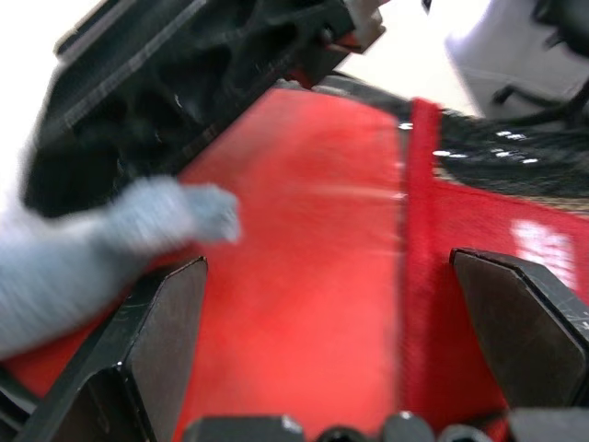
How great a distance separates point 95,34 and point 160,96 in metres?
0.018

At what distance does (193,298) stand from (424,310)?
0.199 ft

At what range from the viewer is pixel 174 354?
0.243 ft

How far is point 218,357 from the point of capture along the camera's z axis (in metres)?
0.091

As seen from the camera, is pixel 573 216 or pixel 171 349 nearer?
pixel 171 349

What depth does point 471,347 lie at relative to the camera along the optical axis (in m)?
0.093

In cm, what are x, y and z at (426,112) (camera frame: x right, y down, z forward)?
(5.1, -4.2, 13.9)

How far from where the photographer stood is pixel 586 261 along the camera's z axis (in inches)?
4.10

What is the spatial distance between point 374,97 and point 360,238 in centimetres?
7.2

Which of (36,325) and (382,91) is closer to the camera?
(36,325)

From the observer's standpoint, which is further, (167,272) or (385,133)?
(385,133)

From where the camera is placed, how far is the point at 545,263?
10.6cm

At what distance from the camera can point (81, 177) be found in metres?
0.076

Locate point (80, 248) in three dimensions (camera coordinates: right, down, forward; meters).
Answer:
(-0.046, 0.006, 0.078)

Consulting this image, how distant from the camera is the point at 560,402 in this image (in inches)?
2.44

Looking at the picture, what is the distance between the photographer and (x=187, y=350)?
0.081 meters

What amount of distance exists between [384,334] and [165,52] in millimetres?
84

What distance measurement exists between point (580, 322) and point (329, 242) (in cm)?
6.4

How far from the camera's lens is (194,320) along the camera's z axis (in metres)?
0.086

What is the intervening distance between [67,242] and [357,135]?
10.3 centimetres

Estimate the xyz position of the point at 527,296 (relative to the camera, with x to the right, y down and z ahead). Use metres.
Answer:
(0.046, 0.014, 0.070)
